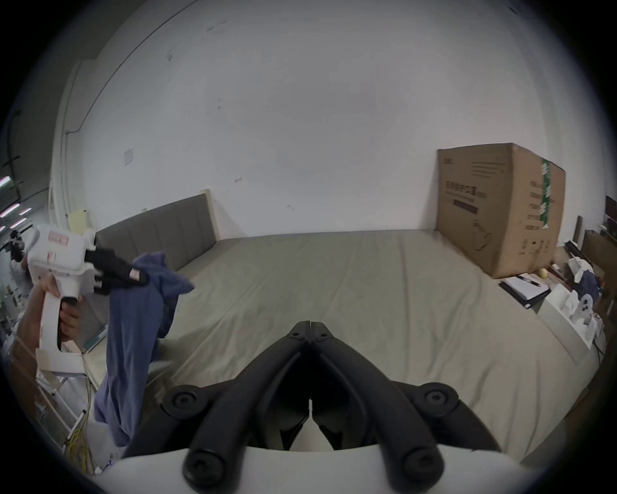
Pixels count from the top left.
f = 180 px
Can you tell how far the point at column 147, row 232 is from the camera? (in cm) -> about 66.3 centimeters
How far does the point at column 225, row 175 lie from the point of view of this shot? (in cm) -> about 110.0 centimeters
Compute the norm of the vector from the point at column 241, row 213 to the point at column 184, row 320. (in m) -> about 0.860 meters
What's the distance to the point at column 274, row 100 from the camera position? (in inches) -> about 33.9 inches
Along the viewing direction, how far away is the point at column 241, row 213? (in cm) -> about 118.7 centimeters
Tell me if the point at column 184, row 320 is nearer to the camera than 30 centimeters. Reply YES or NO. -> NO
